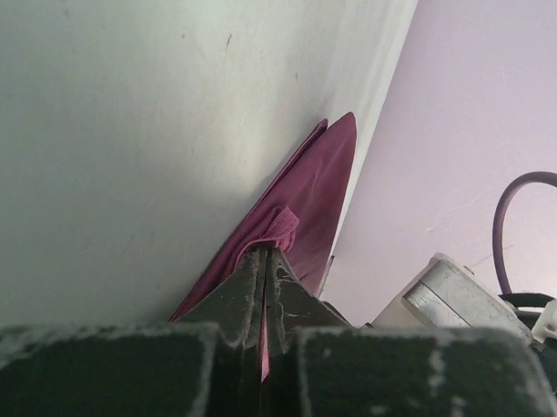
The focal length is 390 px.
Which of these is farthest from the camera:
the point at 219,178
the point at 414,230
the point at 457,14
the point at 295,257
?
the point at 414,230

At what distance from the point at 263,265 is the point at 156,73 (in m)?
0.069

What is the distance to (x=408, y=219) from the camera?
2.548 ft

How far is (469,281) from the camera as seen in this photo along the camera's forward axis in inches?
5.99

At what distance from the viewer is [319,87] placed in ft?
0.579

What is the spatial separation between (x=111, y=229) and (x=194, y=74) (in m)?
0.032

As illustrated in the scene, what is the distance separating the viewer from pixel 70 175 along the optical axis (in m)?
0.052

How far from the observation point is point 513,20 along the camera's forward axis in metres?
0.620

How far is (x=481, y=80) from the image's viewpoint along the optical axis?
66.0 cm

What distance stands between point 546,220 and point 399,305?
67.6cm

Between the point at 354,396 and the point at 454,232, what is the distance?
31.44 inches

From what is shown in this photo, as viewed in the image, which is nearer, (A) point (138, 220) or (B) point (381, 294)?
(A) point (138, 220)

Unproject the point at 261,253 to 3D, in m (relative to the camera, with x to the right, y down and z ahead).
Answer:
(-0.006, 0.015, 0.130)

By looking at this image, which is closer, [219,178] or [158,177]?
[158,177]

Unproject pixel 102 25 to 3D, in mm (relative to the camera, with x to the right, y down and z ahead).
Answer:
(-22, -23, 48)

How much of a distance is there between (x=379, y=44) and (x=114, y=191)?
0.329 meters

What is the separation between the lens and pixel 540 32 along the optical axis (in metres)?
0.614

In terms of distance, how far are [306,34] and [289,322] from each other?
3.85 inches

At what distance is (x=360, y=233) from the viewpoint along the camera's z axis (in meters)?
0.820

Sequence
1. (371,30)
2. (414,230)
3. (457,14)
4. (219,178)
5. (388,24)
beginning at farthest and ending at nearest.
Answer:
(414,230), (457,14), (388,24), (371,30), (219,178)

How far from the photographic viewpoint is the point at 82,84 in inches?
1.91

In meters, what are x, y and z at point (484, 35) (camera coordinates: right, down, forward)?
(0.336, -0.282, 0.638)

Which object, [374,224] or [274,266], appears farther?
[374,224]
